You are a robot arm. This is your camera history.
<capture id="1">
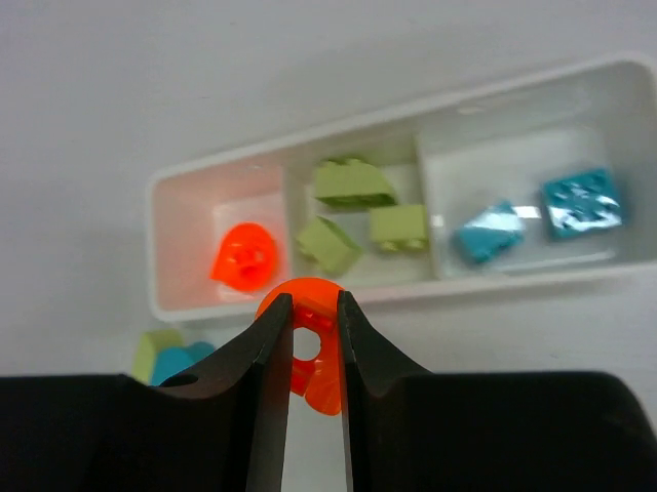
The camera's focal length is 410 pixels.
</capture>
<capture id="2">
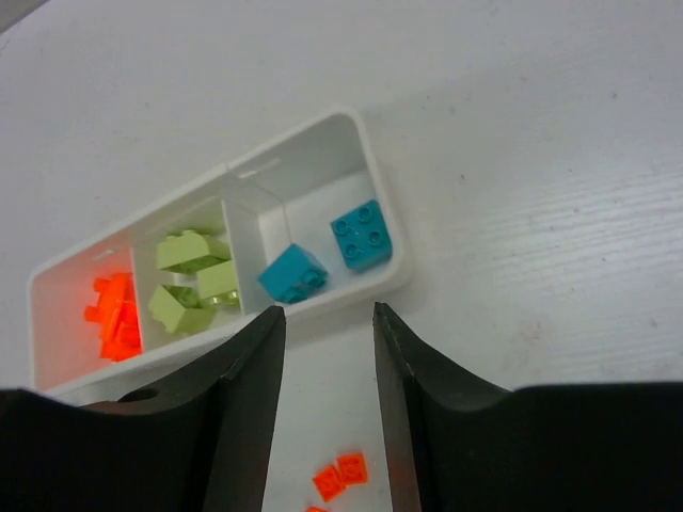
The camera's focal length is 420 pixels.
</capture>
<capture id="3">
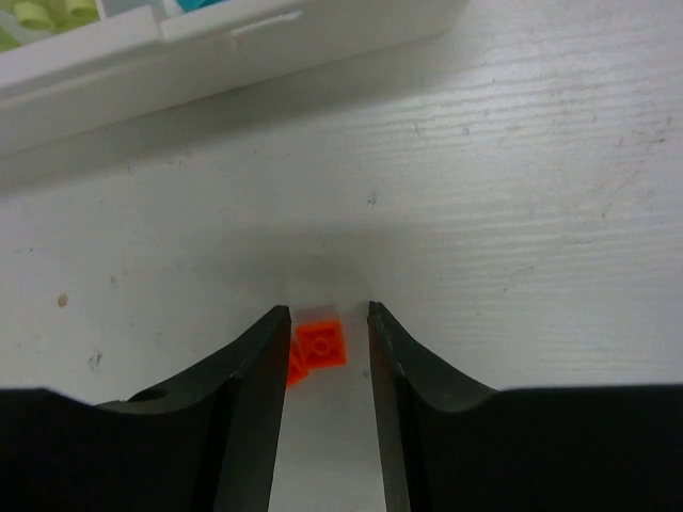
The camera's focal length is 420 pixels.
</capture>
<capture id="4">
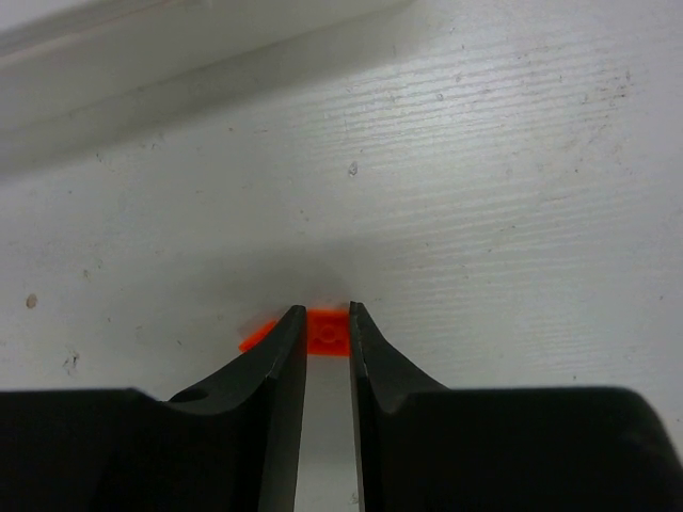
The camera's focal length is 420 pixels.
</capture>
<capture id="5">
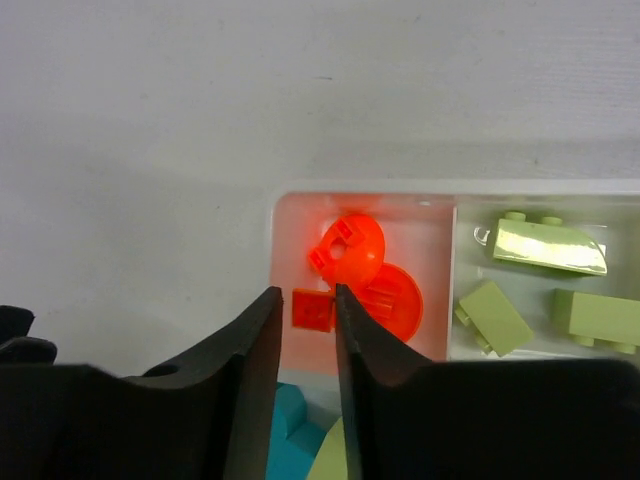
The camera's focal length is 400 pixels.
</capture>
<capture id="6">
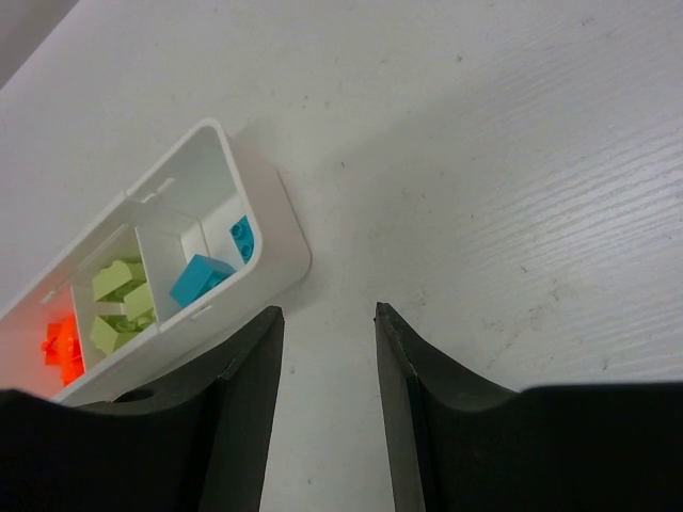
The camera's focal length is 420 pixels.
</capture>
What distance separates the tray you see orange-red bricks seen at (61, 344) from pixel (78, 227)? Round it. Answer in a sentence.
The distance is about 12 centimeters.
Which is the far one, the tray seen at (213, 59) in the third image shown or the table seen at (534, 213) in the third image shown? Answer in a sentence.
The farther one is the table.
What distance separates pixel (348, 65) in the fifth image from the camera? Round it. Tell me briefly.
Depth: 26 centimeters.
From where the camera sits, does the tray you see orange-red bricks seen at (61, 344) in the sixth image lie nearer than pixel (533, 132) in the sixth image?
no
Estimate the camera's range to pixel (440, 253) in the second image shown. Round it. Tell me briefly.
25 centimeters from the camera.
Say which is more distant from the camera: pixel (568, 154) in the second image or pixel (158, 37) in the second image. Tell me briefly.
Looks like pixel (158, 37) in the second image.
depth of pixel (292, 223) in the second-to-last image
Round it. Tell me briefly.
21 centimeters or so.
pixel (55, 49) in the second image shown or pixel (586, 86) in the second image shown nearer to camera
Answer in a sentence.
The closer one is pixel (586, 86) in the second image shown.
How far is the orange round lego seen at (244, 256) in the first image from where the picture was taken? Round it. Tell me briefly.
Somewhere near 28 centimeters.
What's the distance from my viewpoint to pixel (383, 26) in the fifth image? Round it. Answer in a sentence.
The depth is 25 centimeters.
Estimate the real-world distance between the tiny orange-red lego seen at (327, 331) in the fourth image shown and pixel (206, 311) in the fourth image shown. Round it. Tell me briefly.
Close to 5 centimeters.
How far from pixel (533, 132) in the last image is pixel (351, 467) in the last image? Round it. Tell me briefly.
Somewhere around 20 centimeters.
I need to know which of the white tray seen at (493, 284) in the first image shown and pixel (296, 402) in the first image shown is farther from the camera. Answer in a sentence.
That's pixel (296, 402) in the first image shown.
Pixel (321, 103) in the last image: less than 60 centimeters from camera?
yes
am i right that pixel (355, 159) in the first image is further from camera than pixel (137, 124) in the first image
no
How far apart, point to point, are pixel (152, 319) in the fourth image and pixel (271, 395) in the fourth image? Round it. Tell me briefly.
approx 10 centimeters
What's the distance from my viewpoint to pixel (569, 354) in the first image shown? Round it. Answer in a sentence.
I'd say 23 centimeters.
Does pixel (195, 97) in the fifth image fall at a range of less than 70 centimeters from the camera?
yes
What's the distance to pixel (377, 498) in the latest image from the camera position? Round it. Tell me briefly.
22 centimeters from the camera.
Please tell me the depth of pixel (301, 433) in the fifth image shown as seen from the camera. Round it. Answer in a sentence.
I'd estimate 23 centimeters.
